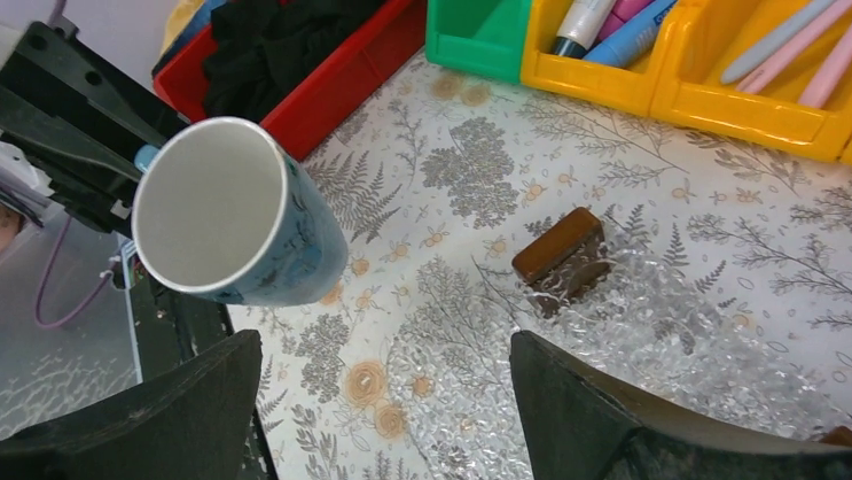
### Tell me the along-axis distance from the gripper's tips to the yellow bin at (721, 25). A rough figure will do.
approximately 12 inches

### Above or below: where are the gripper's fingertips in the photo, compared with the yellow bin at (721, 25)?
below

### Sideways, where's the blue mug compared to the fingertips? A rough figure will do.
left: 3 inches

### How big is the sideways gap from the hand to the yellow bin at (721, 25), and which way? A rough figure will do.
right: 10 inches

